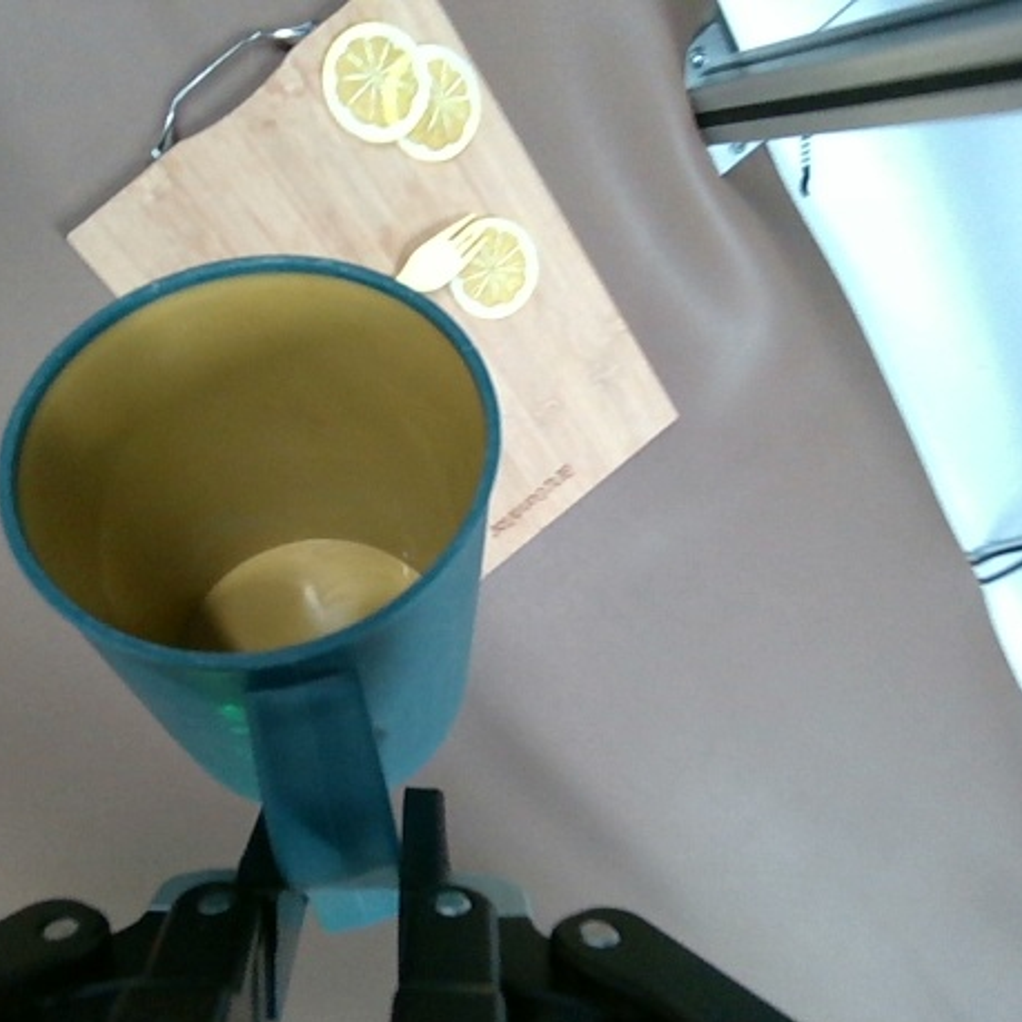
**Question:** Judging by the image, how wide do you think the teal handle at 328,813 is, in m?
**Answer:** 0.017 metres.

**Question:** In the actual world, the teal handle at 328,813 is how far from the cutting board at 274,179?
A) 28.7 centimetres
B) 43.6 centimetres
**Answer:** B) 43.6 centimetres

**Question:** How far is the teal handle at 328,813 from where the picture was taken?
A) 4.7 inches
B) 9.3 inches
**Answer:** A) 4.7 inches

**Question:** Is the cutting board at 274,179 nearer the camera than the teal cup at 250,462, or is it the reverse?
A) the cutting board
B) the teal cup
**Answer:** B) the teal cup

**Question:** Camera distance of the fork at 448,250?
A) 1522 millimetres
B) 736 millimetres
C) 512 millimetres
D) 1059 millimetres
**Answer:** C) 512 millimetres

